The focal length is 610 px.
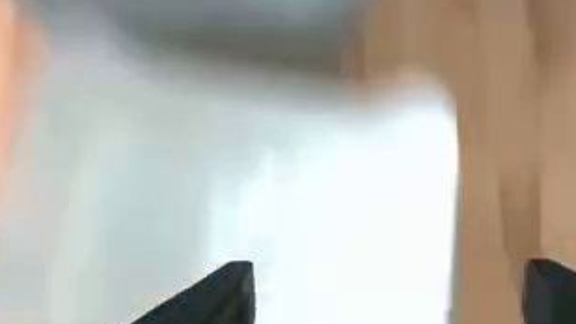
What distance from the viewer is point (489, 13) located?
439 mm

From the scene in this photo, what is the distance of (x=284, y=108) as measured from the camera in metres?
0.403

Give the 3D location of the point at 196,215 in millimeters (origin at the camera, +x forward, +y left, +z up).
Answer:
(375, 55, -33)

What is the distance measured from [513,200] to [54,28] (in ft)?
1.061

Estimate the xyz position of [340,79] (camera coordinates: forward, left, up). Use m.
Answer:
(0.413, -0.036, 0.056)

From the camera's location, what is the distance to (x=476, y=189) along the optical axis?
0.390 metres

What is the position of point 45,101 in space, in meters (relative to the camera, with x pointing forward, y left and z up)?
(0.396, 0.152, 0.038)

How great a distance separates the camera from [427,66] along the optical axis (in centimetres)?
42.0

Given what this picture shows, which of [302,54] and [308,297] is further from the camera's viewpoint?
[302,54]

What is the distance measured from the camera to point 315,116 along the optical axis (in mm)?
402

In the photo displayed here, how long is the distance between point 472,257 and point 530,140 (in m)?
0.096

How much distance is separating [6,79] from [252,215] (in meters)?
0.179

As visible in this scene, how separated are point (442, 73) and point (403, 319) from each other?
0.568ft

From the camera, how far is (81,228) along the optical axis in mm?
370

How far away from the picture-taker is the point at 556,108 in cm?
41.4

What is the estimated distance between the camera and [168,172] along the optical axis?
1.261ft

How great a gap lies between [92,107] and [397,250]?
0.214 metres

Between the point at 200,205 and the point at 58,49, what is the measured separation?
14.2cm

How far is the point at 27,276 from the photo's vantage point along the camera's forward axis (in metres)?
0.358
